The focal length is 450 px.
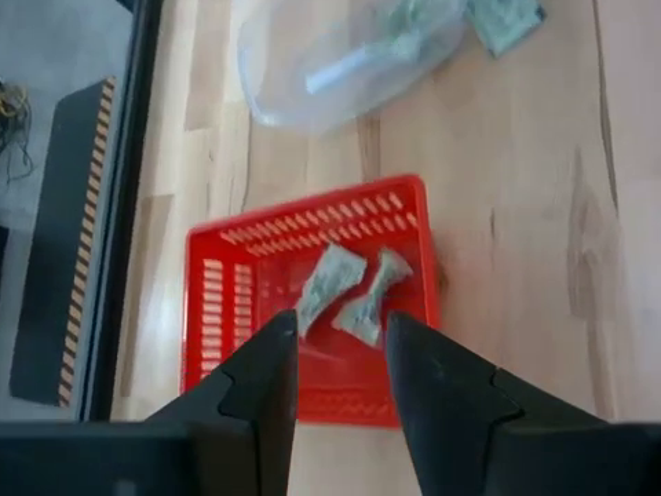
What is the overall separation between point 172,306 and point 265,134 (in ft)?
0.500

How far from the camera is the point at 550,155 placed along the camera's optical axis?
236mm

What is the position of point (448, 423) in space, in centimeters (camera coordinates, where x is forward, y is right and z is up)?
(7.3, 1.9, -2.8)

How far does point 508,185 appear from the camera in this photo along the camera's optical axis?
243mm

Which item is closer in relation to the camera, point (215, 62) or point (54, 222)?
point (215, 62)

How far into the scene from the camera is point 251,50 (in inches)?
14.14

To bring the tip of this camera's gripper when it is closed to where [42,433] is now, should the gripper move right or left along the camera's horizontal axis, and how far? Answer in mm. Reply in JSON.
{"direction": "left", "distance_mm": 26}

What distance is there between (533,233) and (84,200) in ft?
6.434

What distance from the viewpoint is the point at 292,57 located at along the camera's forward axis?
1.103 feet

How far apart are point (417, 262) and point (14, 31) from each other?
128.43 inches

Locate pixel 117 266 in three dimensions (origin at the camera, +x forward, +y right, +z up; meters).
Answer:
(0.375, -0.184, -0.016)

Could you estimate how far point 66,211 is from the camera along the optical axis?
6.116ft

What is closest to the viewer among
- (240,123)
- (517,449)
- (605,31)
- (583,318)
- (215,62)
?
(517,449)

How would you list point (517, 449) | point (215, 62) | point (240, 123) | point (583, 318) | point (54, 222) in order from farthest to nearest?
point (54, 222), point (215, 62), point (240, 123), point (583, 318), point (517, 449)

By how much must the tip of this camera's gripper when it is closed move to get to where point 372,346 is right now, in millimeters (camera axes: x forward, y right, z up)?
(145, 20, -36)

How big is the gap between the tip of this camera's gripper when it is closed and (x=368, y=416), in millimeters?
105

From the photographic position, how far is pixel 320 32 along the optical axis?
32.9 cm

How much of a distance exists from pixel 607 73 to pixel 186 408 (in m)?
0.257

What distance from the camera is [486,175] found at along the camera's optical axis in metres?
0.249

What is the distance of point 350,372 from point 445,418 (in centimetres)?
19.2

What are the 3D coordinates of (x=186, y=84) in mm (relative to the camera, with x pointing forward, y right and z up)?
(392, -129, 146)

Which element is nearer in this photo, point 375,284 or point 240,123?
point 375,284

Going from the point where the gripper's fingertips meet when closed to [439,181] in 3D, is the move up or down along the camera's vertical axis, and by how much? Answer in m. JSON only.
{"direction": "up", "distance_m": 0.059}

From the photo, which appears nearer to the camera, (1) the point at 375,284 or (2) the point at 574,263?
(2) the point at 574,263

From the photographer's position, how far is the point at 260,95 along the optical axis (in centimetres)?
34.4

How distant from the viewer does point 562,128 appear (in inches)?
9.27

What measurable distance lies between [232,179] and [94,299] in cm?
16.1
